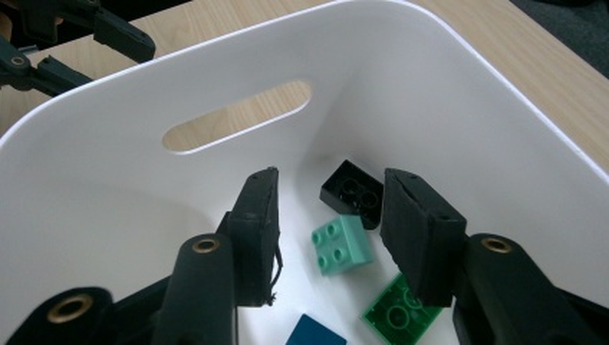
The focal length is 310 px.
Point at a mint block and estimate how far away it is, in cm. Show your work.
Pixel: (342, 243)
Opposite edges: (316, 251), (367, 234)
Size in the image = sqrt((367 - 316)**2 + (251 - 234)**2) = 54 px
Real size ~ 3.6 cm
Depth = focal length * real size / size in the image = 310 * 3.6 / 54 = 20.7 cm
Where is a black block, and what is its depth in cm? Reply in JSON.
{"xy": [352, 190], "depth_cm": 22.3}
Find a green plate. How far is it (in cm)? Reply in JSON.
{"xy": [395, 309], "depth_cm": 18.6}
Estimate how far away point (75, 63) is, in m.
0.327
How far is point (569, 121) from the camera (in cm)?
27.4
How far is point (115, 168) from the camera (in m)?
0.150
